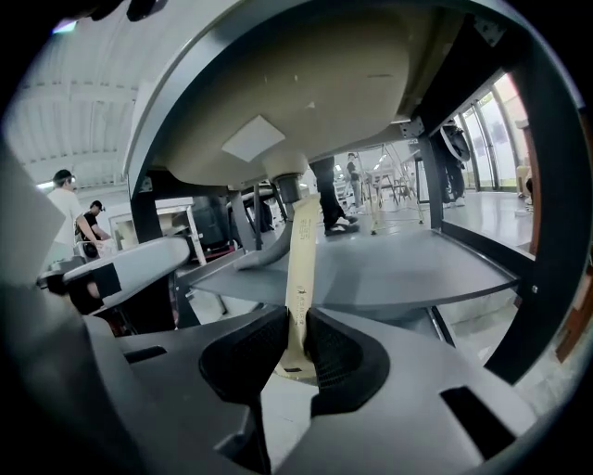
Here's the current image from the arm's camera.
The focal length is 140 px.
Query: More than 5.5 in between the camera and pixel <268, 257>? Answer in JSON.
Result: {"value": true}
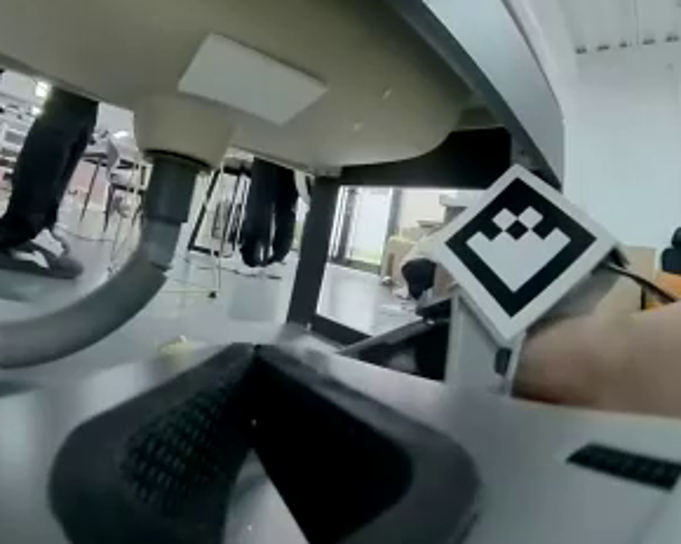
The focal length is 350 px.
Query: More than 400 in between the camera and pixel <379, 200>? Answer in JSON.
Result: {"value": false}
